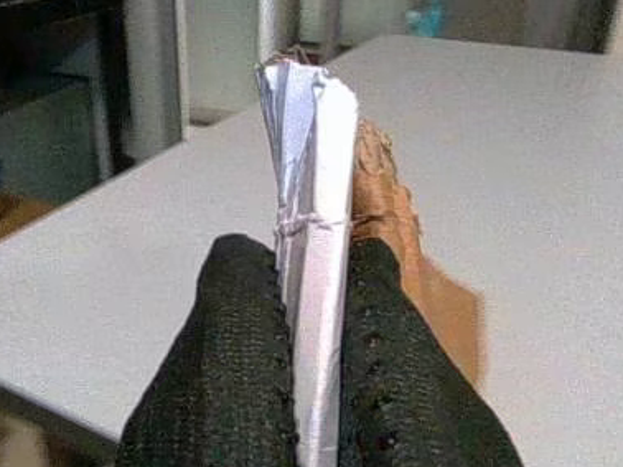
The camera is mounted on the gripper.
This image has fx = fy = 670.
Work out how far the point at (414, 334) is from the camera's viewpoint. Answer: Approx. 7.2 centimeters.
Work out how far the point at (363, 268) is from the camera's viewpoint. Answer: Approx. 8.6 centimeters.
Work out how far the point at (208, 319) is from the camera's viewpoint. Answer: Approx. 7.1 centimeters.
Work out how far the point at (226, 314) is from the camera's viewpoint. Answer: Approx. 7.1 centimeters.
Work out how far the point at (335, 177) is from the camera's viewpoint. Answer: Approx. 8.5 centimeters.
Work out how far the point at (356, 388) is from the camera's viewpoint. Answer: Approx. 6.6 centimeters.
